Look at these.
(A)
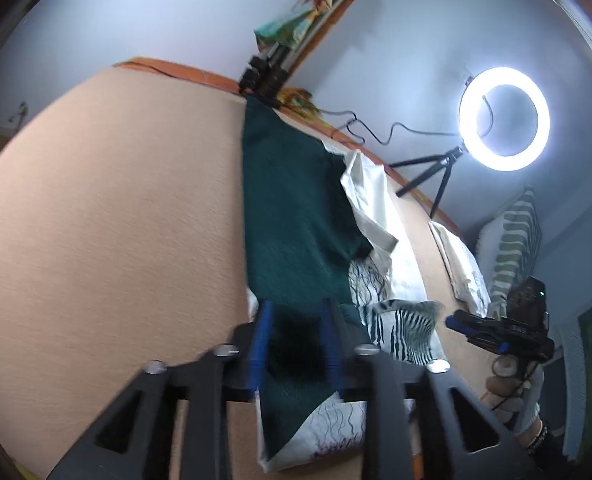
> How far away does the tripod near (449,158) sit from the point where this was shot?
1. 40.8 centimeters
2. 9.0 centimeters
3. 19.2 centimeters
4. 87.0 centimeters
1.
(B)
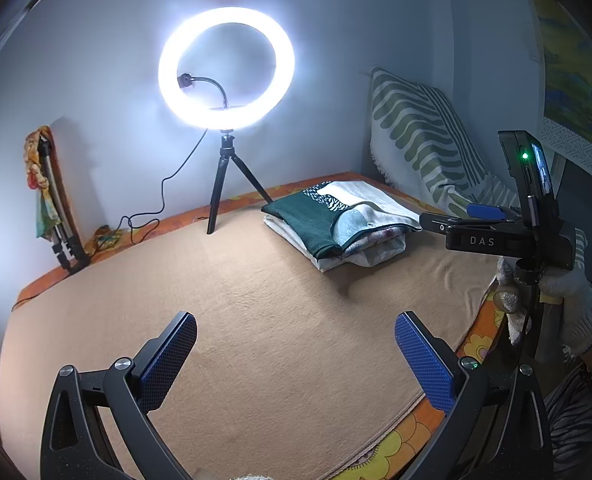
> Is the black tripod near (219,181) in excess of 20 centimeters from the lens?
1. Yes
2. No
1.
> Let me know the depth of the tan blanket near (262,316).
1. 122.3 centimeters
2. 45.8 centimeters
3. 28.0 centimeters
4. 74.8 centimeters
3.
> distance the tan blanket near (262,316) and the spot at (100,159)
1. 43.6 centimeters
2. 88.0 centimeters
1.
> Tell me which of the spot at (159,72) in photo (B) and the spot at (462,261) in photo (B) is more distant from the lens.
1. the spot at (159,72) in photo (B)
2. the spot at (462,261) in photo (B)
2.
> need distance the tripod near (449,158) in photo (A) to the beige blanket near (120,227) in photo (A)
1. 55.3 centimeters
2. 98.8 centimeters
1.
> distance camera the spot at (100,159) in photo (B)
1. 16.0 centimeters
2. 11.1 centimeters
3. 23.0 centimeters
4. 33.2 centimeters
4.
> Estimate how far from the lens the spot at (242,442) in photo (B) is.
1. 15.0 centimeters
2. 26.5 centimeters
1.
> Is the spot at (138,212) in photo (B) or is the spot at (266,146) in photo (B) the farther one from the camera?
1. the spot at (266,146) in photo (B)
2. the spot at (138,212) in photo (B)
1.
